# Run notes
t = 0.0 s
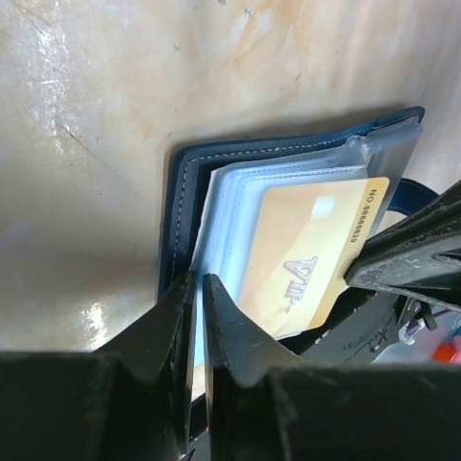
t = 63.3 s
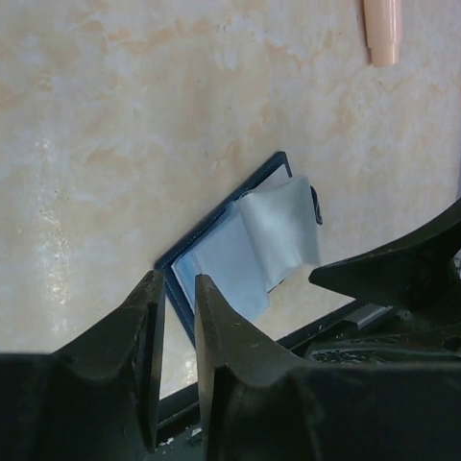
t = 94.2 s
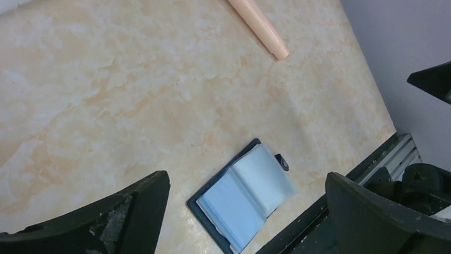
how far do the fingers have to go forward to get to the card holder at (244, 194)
0.115 m
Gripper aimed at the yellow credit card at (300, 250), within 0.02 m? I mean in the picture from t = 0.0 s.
no
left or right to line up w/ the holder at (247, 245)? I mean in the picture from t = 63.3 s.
right
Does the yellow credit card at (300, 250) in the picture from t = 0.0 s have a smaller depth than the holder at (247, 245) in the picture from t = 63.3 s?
yes
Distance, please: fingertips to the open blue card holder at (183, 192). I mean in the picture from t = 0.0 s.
0.038 m
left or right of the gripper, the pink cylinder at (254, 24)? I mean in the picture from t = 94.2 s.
right
